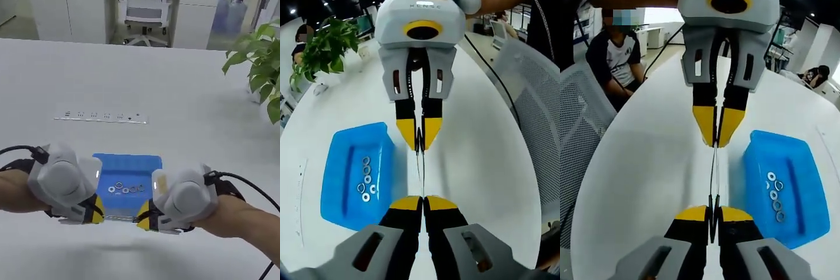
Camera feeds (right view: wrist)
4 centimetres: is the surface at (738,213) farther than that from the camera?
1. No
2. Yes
2. Yes

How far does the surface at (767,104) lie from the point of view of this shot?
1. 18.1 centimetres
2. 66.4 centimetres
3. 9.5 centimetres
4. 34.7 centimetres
4. 34.7 centimetres

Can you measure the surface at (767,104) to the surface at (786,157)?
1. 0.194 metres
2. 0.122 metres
1. 0.194 metres

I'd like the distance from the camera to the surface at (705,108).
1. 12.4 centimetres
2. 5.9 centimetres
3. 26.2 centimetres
1. 12.4 centimetres

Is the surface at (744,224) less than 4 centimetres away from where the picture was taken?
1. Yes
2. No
2. No

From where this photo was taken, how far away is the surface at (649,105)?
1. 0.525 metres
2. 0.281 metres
2. 0.281 metres

